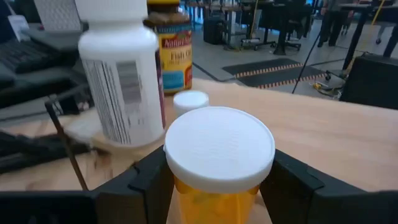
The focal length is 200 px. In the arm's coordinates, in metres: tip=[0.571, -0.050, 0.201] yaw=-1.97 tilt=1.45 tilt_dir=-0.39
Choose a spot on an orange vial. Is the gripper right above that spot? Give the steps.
Orange vial: pixel (219, 168)
Spot straight below the gripper: (216, 146)
Error right in the image ≈ -0.002 m
Error up in the image ≈ -0.032 m
Image right, in the arm's axes = (cos(yaw), sin(yaw)) = (cos(-1.97), sin(-1.97)) = (-0.389, -0.921)
Image up, in the arm's axes = (-sin(yaw), cos(yaw)) = (0.921, -0.389)
Move = error right × image right + error up × image up = -0.002 × (-0.389, -0.921) + (-0.032) × (0.921, -0.389) = (-0.029, 0.014) m
Target = tip + move = (0.571, -0.050) + (-0.029, 0.014) = (0.542, -0.036) m
Length of the move = √((-0.029)² + 0.014²) = 0.032 m
Lined up (within 0.02 m)? 0.032 ≥ 0.02, so no
